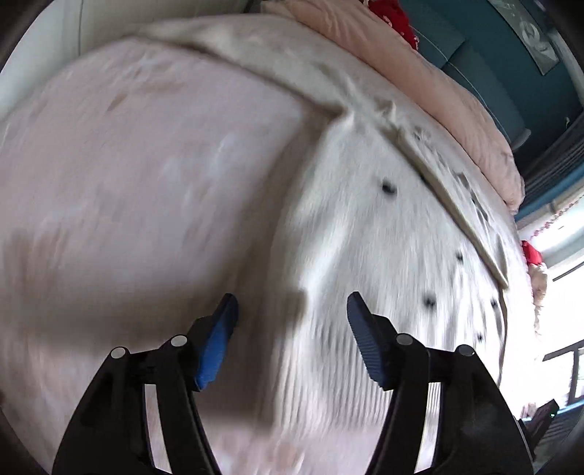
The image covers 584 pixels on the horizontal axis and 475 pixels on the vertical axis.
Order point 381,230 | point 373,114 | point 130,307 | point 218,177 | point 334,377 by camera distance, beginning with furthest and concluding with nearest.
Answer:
point 373,114 > point 381,230 > point 218,177 > point 334,377 > point 130,307

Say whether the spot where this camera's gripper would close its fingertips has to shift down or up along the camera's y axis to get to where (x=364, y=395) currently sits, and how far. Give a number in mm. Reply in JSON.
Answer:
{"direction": "down", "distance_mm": 66}

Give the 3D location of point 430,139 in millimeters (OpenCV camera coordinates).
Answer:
(350, -255, 437)

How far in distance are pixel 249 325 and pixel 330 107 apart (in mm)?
266

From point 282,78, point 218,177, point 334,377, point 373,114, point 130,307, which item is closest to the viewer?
point 130,307

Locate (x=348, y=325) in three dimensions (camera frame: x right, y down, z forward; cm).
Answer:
(3.6, 5.2, 12.9)

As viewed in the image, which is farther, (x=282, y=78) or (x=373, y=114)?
(x=373, y=114)

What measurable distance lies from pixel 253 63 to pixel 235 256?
0.258m

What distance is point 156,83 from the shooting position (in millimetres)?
144

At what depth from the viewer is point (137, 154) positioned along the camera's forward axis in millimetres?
116

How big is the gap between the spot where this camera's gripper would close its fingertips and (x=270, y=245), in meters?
0.035

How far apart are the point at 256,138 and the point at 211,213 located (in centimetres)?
8.0

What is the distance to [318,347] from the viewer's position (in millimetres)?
115

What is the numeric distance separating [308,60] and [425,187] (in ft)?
0.978

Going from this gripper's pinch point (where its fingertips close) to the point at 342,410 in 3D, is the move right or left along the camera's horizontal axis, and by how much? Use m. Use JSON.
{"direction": "right", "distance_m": 0.032}

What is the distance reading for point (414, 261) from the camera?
0.614 feet

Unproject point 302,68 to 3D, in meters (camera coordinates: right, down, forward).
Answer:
(0.018, -0.268, 0.270)

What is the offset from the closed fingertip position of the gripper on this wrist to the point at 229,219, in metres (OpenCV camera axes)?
(-0.037, -0.048, 0.001)

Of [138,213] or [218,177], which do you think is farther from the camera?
[218,177]

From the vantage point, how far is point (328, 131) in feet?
0.716

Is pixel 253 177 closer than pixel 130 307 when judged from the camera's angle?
No

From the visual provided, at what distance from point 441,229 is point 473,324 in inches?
5.47

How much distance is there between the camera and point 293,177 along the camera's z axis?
0.166 meters

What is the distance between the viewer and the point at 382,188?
0.220 meters

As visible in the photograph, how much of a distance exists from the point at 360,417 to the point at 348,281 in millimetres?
96

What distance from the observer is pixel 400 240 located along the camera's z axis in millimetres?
191

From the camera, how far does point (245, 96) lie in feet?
0.603
